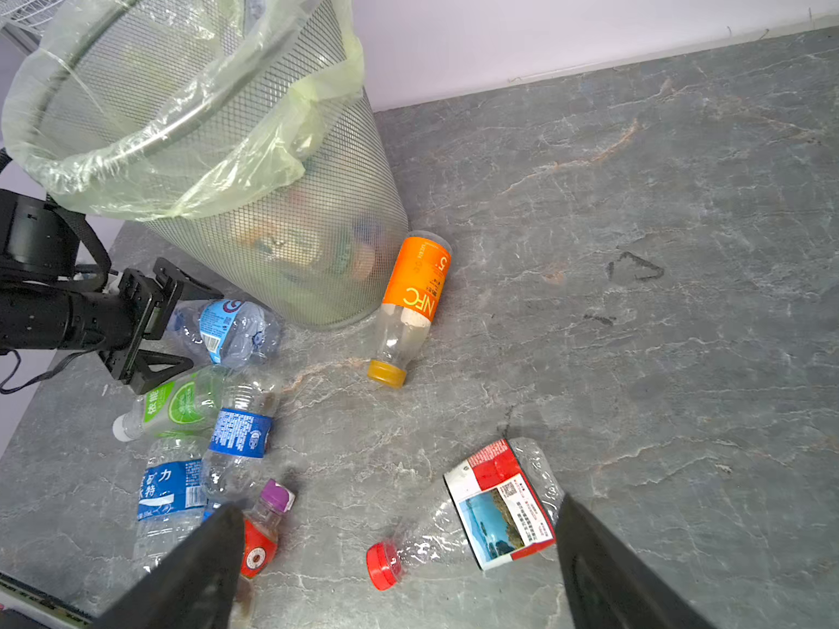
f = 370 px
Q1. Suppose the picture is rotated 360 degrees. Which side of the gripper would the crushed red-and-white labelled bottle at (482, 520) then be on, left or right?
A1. right

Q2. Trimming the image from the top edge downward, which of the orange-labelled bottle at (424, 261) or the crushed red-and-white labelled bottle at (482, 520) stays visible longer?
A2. the crushed red-and-white labelled bottle

